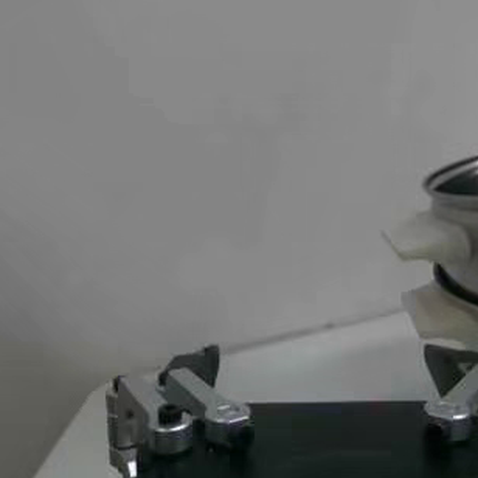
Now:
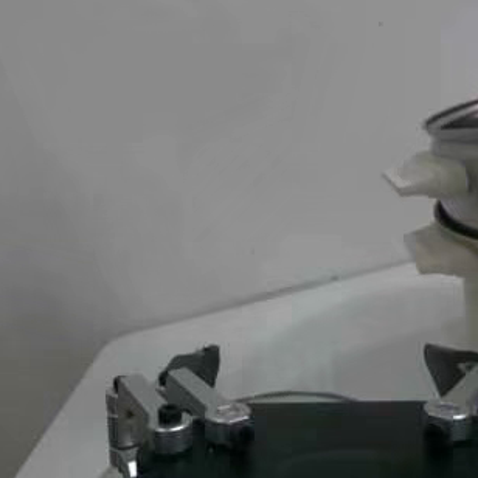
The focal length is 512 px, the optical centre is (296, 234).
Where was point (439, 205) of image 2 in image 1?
[439, 266]
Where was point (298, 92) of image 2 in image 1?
[296, 139]
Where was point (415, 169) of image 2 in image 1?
[415, 232]
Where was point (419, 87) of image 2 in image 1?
[416, 137]
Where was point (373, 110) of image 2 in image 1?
[370, 159]
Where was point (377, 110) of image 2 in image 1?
[374, 159]
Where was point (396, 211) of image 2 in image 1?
[392, 259]
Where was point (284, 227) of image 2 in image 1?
[279, 273]
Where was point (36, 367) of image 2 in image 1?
[21, 412]
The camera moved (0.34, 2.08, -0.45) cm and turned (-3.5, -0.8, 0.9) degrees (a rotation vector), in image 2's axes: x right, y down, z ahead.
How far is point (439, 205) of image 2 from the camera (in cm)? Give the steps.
Match in image 1: (439, 266)
Lens distortion: small
With the camera's turn undone = (439, 266) rotated by (3.5, 0.8, -0.9) degrees = (447, 232)
Parallax in y = 232 - 205 = 27 px
Pixels from centre = 232 - 234 = -2 px
Depth = (focal length * move down - pixels from centre * move ahead) / parallax = (512 * 2.08 - (-2) * (-0.45)) / 27 = (1064.96 - 0.9) / 27 = 1064.06 / 27 = 39.4 cm
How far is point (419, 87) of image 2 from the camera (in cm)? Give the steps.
Match in image 1: (416, 137)
Lens distortion: small
With the camera's turn undone = (416, 137) rotated by (3.5, 0.8, -0.9) degrees = (423, 102)
Parallax in y = 102 - 87 = 15 px
Pixels from centre = 102 - 234 = -132 px
Depth = (focal length * move down - pixels from centre * move ahead) / parallax = (512 * 2.08 - (-132) * (-0.45)) / 15 = (1064.96 - 59.4) / 15 = 1005.56 / 15 = 67.0 cm
